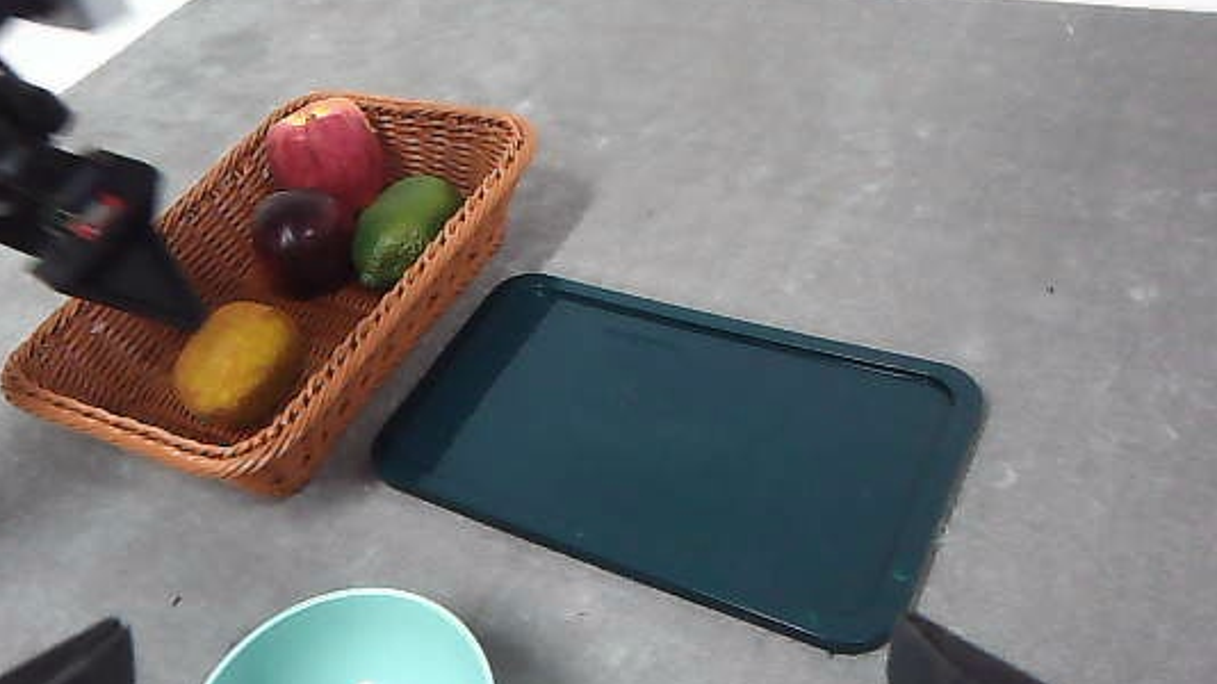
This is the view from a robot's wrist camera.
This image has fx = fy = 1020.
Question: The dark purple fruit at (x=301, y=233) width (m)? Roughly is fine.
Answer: 0.05 meters.

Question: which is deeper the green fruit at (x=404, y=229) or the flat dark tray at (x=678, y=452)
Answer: The green fruit.

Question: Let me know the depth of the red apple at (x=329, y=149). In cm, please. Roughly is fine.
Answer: 61 centimeters.

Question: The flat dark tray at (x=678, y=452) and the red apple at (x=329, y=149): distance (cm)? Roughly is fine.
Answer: 28 centimeters.

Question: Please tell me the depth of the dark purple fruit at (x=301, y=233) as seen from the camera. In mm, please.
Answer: 576 millimeters.

